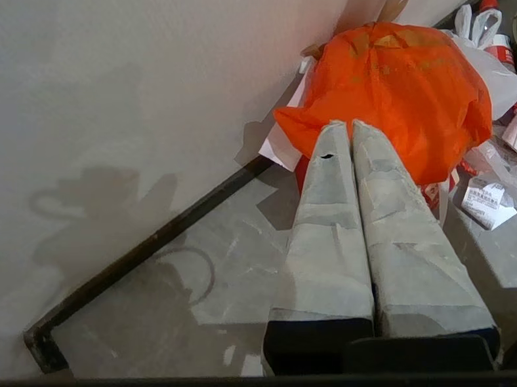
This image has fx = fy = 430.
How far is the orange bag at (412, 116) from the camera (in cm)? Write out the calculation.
Actual span ≈ 19.8 cm
Endpoints: (339, 34), (455, 165)
Span in pixels = √((455 - 339)² + (165 - 34)²) = 175 px
Depth = focal length · actual span / span in pixels = 430 · 19.8 / 175 = 48.7 cm
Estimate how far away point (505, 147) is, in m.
0.708
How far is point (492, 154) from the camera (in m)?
0.647
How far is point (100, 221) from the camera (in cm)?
52.8
